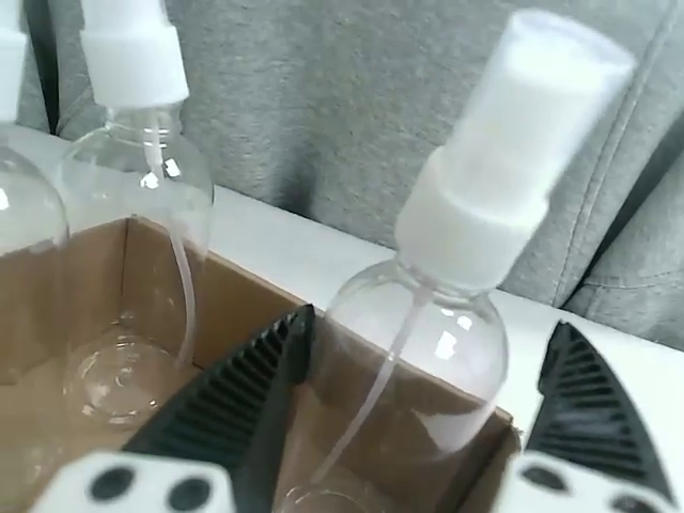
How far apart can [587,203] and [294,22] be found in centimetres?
20.1

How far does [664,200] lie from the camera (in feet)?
0.92

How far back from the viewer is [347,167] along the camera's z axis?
32.0 centimetres

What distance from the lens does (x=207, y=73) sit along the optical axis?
1.016ft

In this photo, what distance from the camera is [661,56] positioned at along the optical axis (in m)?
0.24

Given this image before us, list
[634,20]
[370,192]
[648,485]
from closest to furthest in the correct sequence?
[648,485], [634,20], [370,192]

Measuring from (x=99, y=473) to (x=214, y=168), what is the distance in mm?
306

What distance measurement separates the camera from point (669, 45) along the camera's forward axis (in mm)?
235

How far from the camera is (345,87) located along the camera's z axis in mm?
291

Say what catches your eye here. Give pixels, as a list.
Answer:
- clear round spray-topped bottle (460, 257)

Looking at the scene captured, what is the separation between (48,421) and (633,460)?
0.553 ft

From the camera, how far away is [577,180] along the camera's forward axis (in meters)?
0.28

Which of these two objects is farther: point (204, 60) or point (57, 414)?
point (204, 60)

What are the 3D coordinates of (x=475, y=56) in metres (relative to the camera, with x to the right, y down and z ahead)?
(0.066, -0.108, 0.260)

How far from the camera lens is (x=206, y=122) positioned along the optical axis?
332 millimetres

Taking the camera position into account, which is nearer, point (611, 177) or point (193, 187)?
point (193, 187)

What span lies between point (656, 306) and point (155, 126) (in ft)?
1.04

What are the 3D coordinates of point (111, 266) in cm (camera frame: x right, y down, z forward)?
(-8.9, 0.4, 17.9)
